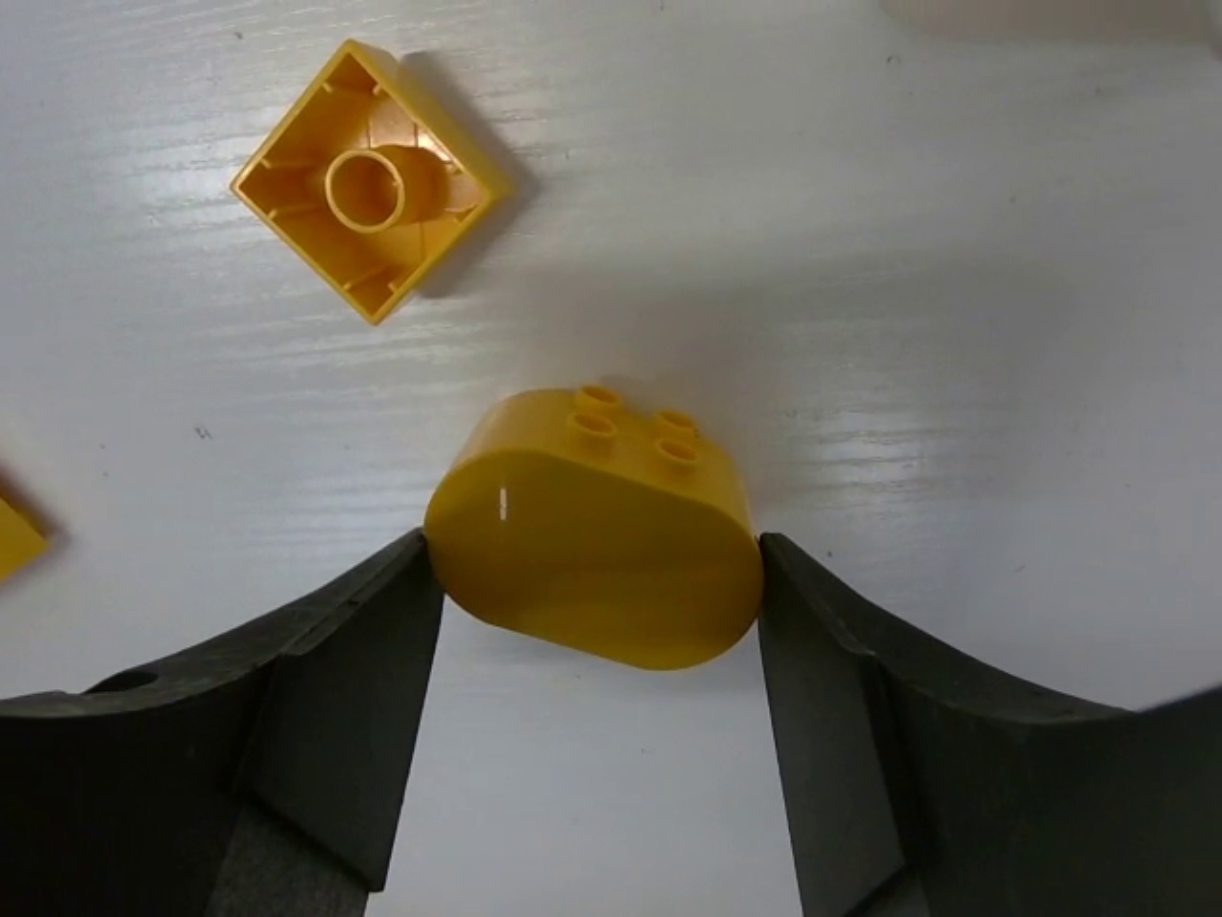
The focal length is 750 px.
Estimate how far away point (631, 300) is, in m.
0.15
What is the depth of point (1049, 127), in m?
0.13
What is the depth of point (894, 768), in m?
0.07
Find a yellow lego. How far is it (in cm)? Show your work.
Pixel: (587, 524)
Endpoints: (447, 475), (760, 569)
Size in pixels = sqrt((760 - 447)^2 + (569 - 475)^2) = 327 px
Physical size ≈ 5.7 cm
Distance from the camera = focal length * physical size / size in pixels = 750 * 5.7 / 327 = 13.1 cm
